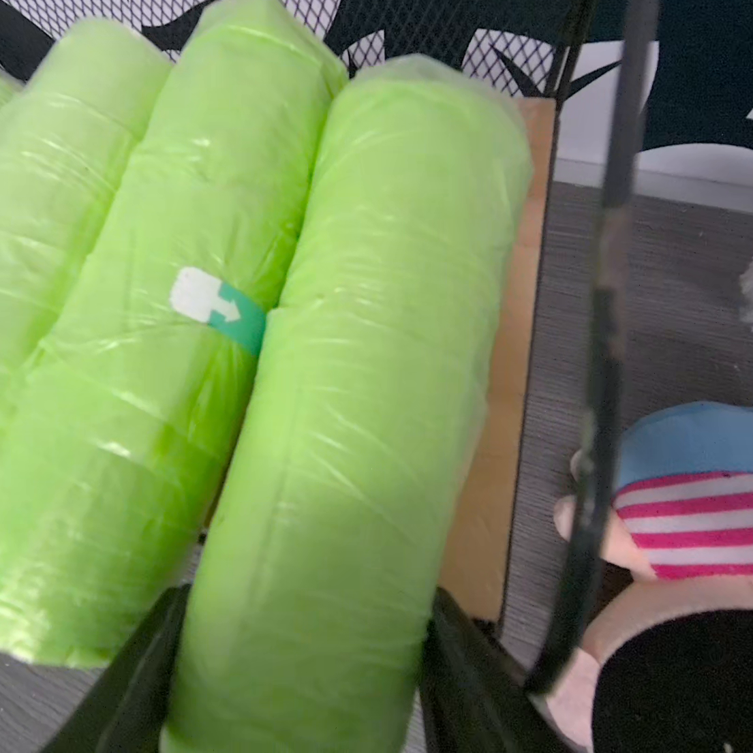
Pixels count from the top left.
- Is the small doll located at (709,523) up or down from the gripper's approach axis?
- down
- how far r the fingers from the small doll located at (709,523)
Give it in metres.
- 0.183 m
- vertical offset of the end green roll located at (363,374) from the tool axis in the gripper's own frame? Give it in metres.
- up by 0.048 m
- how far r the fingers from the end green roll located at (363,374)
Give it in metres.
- 0.049 m
